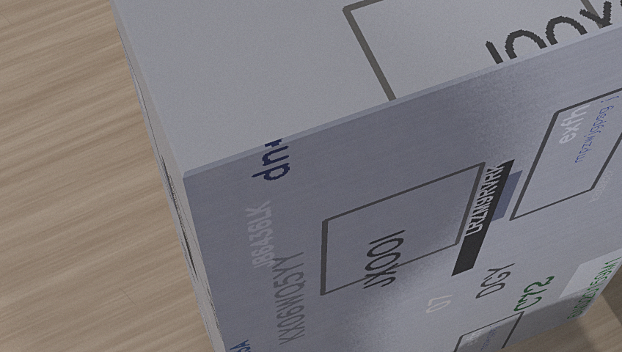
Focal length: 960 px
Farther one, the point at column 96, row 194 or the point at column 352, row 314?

the point at column 96, row 194

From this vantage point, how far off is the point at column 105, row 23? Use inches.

19.7in

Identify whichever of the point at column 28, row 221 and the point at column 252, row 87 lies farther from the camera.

the point at column 28, row 221

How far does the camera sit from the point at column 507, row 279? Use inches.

13.0in

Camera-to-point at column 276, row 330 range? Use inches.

11.1in

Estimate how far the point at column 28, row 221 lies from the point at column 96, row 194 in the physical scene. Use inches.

1.3in

